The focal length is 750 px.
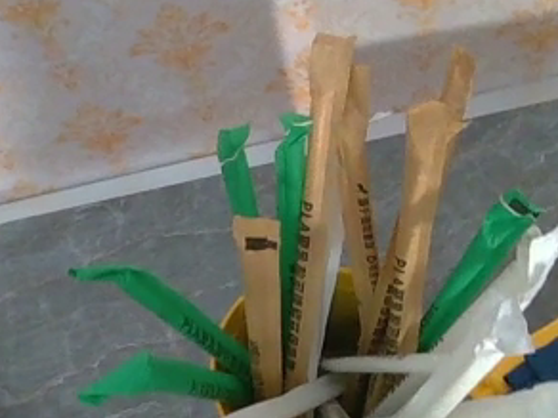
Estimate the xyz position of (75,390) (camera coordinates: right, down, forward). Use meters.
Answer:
(-0.124, 0.111, 0.442)

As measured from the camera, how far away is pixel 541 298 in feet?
1.431

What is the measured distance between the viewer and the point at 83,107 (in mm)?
467

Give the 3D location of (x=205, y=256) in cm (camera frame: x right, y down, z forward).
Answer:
(-4.8, 3.1, 47.5)

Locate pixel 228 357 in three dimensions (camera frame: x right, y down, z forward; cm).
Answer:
(-2.2, 6.3, 31.4)

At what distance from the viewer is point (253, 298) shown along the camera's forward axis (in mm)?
262

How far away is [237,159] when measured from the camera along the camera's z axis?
0.864 feet

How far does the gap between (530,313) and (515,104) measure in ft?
0.480

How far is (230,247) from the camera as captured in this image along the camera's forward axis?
18.73 inches

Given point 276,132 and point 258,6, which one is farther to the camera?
point 276,132

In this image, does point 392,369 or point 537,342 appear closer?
point 392,369

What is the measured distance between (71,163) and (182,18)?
15.0cm

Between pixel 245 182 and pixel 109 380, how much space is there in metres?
0.090

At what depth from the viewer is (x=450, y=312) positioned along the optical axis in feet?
0.933

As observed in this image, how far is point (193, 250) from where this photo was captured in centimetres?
47.8

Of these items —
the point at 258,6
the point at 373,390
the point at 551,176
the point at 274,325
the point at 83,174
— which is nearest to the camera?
the point at 274,325

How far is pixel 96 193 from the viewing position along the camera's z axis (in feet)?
1.720

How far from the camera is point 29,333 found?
465 millimetres

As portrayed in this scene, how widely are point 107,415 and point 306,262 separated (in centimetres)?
19.5

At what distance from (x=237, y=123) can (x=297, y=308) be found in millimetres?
215

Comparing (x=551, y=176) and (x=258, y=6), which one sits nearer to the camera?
(x=258, y=6)

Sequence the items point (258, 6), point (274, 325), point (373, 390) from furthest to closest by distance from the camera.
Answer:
point (258, 6), point (373, 390), point (274, 325)

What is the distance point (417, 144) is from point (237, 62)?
0.775ft
